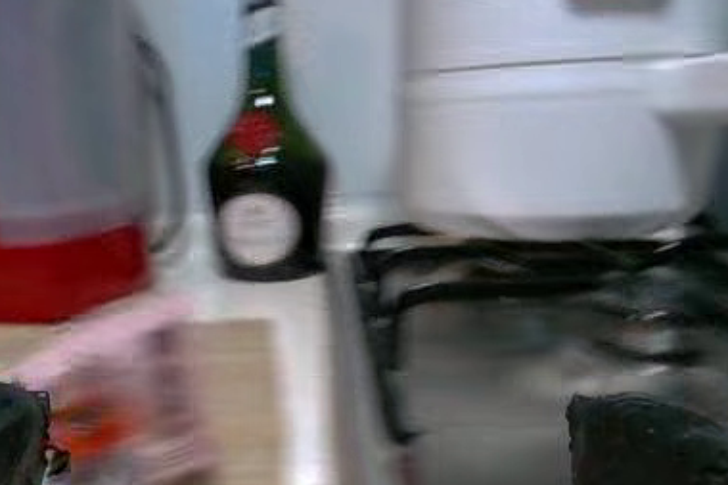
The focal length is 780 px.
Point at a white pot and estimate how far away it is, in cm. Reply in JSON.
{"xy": [550, 152], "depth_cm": 40.7}
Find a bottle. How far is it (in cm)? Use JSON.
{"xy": [265, 167], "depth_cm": 54.2}
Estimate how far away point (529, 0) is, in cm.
39.3
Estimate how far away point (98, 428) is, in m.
0.215
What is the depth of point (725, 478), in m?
0.071
